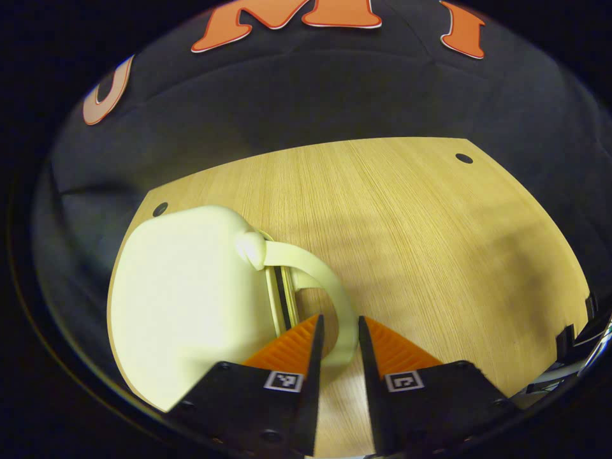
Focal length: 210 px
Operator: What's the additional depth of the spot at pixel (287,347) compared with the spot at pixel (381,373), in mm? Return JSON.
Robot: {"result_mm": 31}
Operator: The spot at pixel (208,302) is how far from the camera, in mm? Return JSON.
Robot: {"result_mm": 125}
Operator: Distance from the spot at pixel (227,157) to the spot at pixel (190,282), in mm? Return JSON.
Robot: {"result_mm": 485}
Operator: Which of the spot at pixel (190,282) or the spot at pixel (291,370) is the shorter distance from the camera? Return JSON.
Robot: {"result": "spot at pixel (291,370)"}
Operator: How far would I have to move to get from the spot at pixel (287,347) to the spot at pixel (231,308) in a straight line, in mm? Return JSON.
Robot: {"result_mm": 52}
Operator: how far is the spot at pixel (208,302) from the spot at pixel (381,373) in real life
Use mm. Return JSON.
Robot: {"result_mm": 119}
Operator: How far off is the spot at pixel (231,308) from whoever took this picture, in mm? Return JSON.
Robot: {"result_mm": 124}
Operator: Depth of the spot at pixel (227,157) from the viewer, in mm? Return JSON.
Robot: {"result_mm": 513}
